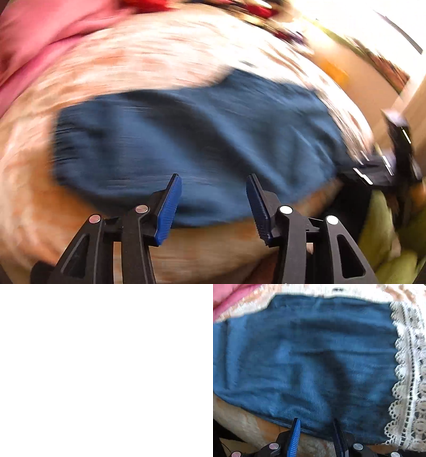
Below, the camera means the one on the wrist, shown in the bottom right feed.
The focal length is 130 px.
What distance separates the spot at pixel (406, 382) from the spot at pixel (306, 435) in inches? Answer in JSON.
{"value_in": 4.9}

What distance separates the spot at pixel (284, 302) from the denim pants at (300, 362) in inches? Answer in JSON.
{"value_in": 6.4}

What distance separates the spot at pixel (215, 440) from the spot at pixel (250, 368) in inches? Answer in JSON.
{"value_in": 11.3}

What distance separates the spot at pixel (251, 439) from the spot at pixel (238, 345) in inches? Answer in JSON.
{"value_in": 6.8}

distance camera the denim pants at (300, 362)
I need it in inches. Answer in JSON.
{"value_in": 5.8}

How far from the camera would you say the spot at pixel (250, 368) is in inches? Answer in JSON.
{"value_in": 6.5}

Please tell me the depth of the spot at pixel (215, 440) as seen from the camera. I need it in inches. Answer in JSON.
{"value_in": 9.0}

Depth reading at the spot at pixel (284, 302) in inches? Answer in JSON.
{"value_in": 9.0}

